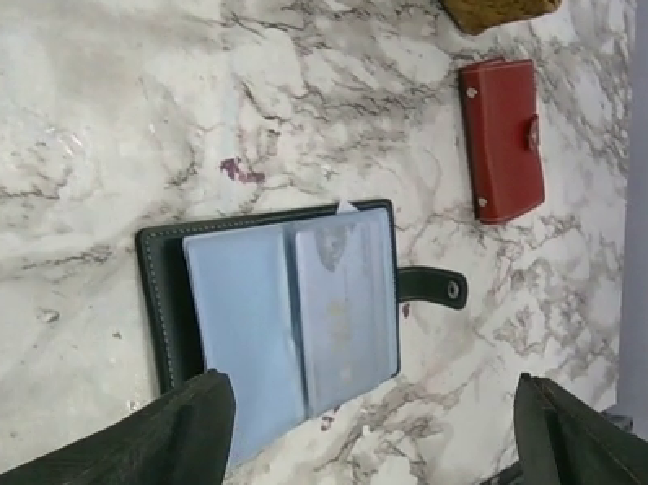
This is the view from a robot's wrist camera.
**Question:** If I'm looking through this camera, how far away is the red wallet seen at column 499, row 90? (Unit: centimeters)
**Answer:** About 42.1 centimeters

